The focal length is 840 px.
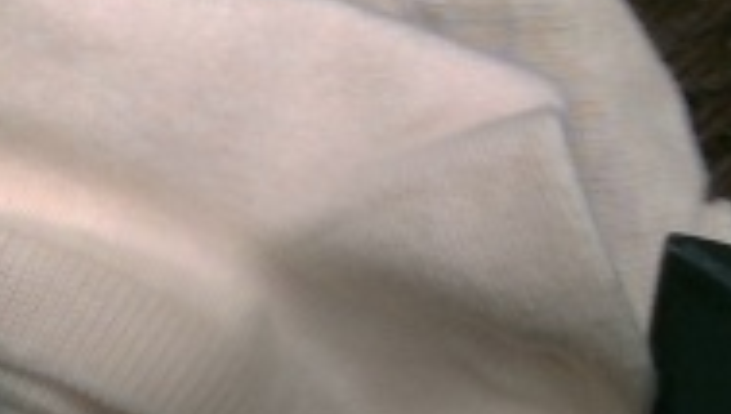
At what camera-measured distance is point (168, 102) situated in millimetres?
105

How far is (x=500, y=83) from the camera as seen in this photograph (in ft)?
0.320

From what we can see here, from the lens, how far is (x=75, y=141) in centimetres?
9.3

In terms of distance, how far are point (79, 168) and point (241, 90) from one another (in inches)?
0.94

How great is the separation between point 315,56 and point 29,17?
0.034 metres

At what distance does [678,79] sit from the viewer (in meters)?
0.198

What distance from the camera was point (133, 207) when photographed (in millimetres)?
96

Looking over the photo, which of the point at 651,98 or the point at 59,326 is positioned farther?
the point at 651,98

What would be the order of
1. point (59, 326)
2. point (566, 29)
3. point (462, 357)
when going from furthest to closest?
point (566, 29) → point (462, 357) → point (59, 326)

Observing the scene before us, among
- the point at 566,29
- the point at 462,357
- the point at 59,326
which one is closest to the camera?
the point at 59,326

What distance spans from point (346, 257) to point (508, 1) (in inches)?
2.92

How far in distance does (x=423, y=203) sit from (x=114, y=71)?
0.131ft

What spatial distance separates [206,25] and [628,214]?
82 mm

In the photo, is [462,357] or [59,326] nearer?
[59,326]

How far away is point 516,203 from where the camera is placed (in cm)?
9.5

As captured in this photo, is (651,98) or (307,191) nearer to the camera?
(307,191)

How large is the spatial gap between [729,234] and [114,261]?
0.114m

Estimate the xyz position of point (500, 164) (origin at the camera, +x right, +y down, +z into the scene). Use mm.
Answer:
(14, -5, 94)

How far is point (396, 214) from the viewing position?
98 millimetres

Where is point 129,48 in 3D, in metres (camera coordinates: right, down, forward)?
(-0.029, -0.019, 0.100)

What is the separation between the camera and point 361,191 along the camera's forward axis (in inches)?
3.79

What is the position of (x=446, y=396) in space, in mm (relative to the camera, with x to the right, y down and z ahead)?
(10, 25, 112)

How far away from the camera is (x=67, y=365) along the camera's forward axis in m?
0.090
